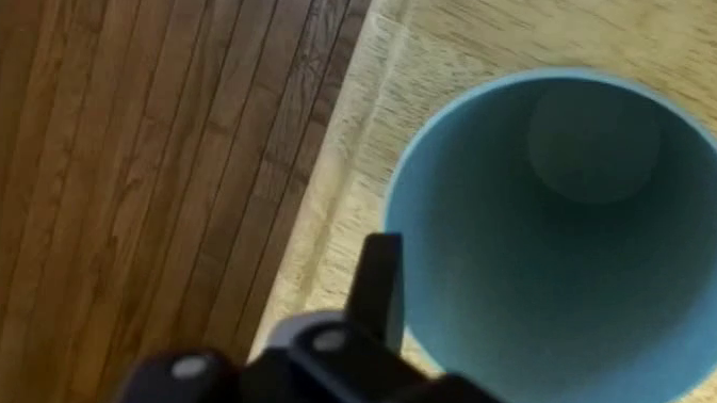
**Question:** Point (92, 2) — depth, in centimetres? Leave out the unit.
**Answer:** 127.2

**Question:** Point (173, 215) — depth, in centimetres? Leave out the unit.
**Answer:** 133.3

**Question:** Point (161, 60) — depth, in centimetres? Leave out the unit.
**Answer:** 125.9

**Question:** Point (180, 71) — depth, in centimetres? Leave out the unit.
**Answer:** 125.3

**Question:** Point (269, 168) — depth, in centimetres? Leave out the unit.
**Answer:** 124.6

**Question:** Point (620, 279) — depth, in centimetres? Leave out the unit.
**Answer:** 23.2

